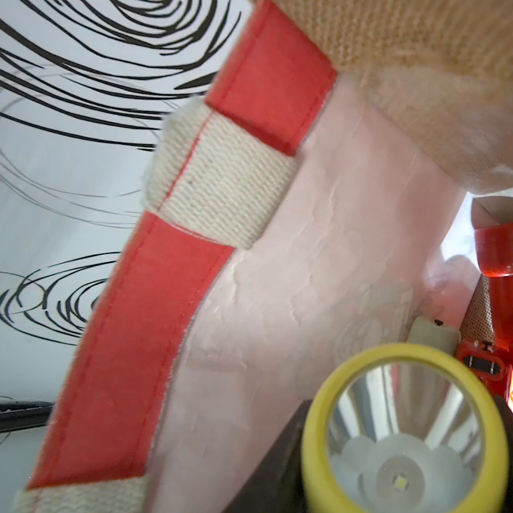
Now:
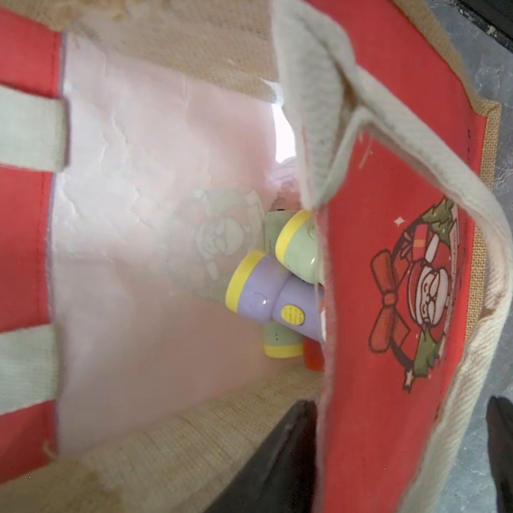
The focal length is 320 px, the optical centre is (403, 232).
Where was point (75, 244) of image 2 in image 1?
[214, 338]
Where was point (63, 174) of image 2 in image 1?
[246, 250]
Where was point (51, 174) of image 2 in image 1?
[233, 249]
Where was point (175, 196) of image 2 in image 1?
[342, 289]
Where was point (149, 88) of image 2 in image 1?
[384, 158]
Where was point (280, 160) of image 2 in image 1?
[446, 256]
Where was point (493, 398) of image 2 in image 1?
moved
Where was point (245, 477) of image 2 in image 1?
on the gripper
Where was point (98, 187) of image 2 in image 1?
[274, 271]
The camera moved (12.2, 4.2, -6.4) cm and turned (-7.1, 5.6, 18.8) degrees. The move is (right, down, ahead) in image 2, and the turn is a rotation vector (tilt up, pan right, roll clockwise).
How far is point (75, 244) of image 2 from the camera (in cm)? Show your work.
In image 1: (214, 338)
Lens distortion: small, but non-square pixels can throw off triangulation
Depth by eye ≈ 19.0 cm
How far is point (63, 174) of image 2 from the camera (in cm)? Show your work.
In image 1: (246, 250)
Lens distortion: small
With the camera's turn undone = (246, 250) rotated by (7.1, -5.6, -18.8) degrees = (216, 268)
Disparity in x = 216 − 63 = 153 px
Pixels from centre = 216 − 403 = -187 px
Depth = (focal length × move right − pixels from centre × move ahead) / disparity = (320 × 12.2 − (-187) × (-6.4)) / 153 = (3904 − 1196.8) / 153 = 2707.2 / 153 = 17.7 cm
